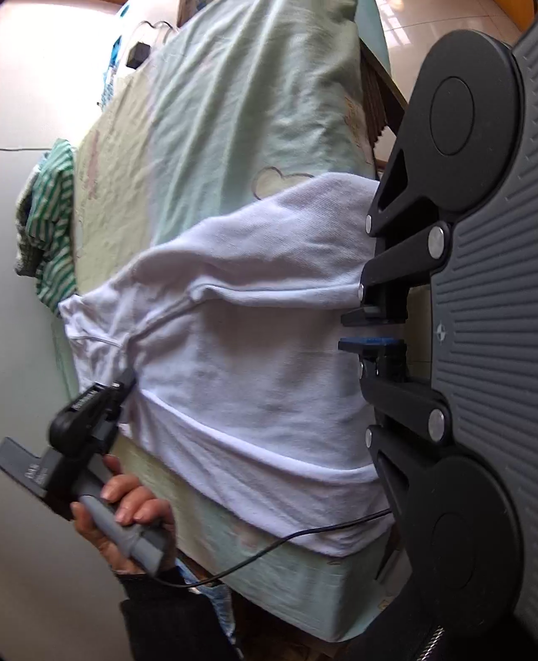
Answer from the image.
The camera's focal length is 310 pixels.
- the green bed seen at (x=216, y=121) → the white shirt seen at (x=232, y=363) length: 206 millimetres
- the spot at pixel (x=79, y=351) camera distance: 458 millimetres
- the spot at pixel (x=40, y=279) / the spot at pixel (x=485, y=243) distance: 683 millimetres
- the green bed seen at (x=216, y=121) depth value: 217 millimetres
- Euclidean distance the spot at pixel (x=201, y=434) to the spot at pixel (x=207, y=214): 199 millimetres
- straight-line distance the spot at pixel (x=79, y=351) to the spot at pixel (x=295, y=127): 475 millimetres
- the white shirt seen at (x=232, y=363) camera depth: 247 millimetres
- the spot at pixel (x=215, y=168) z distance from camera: 225 millimetres
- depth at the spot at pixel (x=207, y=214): 240 millimetres
